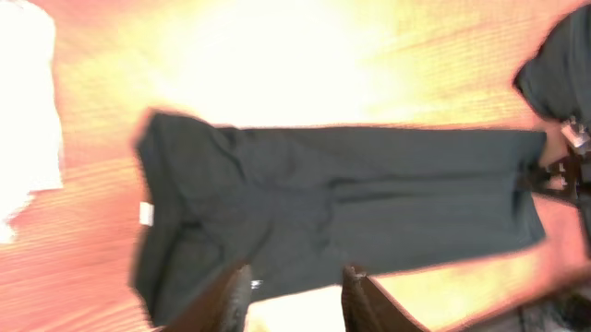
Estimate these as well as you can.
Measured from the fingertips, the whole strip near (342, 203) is 33 centimetres away.
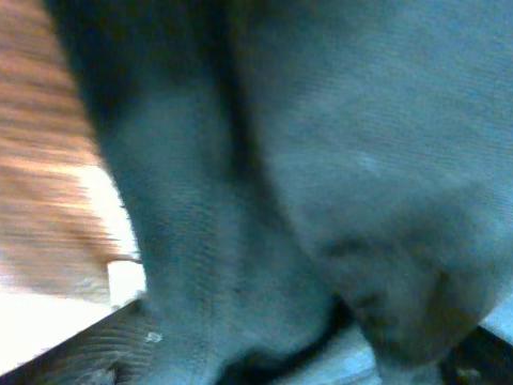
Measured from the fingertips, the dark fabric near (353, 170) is 4 centimetres away.
